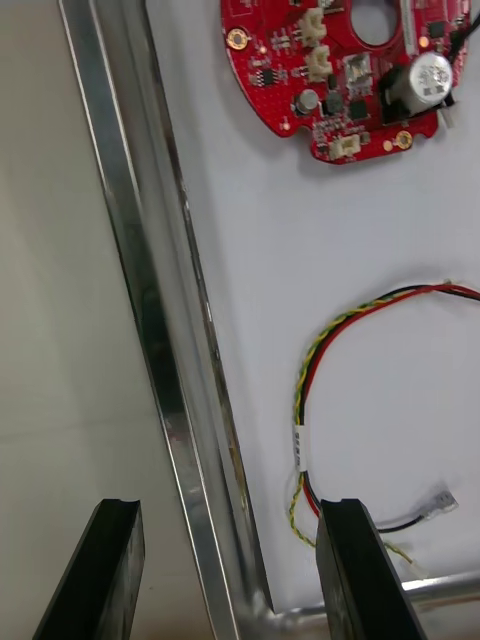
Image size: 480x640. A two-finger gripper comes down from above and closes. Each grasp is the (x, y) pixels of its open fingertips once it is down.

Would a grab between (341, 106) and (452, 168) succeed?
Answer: No

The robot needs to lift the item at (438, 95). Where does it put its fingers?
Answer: [[394, 150], [436, 47]]

